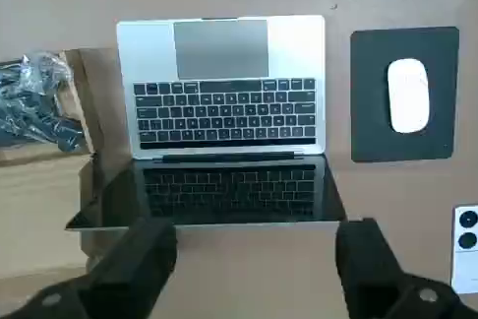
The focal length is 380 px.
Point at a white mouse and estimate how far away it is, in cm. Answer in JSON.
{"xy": [408, 85], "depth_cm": 55.7}
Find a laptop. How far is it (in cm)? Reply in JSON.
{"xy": [224, 94], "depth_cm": 58.0}
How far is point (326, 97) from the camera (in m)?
0.585
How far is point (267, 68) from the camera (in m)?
0.571
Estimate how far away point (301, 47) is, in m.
0.565
